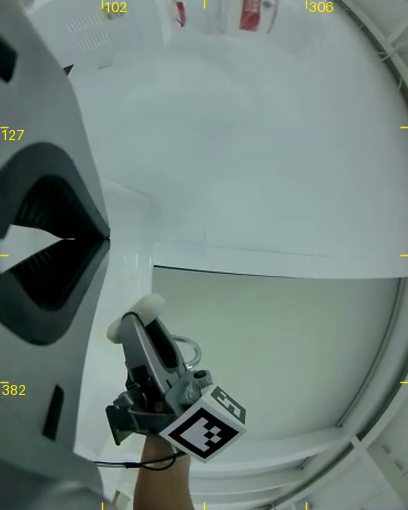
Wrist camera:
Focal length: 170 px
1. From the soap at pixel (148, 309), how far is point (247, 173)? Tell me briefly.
roughly 0.603 meters
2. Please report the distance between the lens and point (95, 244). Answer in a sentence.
Its depth is about 0.090 meters.
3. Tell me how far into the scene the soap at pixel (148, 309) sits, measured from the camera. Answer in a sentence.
The depth is 0.203 meters.
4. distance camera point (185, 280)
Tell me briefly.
Approximately 0.771 meters.
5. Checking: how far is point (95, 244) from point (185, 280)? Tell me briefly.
Looks like 0.693 meters.
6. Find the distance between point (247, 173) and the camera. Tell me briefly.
Looks like 0.599 meters.
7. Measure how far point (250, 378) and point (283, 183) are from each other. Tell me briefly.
Approximately 1.033 meters.
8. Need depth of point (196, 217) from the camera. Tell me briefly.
0.612 meters or so.
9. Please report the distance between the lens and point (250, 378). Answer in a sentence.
Point (250, 378) sits about 0.863 meters away.
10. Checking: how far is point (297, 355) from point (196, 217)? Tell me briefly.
About 0.963 meters, straight-line.
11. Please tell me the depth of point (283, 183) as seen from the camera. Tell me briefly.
Looks like 0.608 meters.
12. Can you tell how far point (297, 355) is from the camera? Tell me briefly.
Roughly 0.859 meters from the viewpoint.
